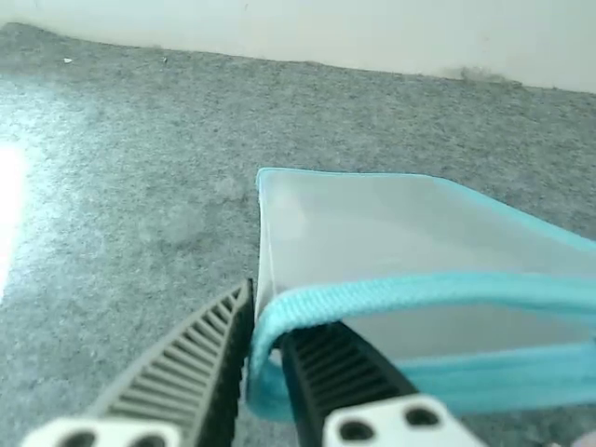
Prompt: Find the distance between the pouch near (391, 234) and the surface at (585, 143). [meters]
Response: 0.22

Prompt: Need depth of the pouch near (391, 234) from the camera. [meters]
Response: 0.25

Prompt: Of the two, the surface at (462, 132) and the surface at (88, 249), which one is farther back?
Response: surface at (462, 132)

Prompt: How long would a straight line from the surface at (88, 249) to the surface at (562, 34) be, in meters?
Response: 0.42

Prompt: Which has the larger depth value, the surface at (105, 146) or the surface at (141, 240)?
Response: surface at (105, 146)

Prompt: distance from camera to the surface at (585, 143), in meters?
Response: 0.35

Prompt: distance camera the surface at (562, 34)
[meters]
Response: 0.37

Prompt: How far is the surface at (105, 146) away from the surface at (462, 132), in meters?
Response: 0.30

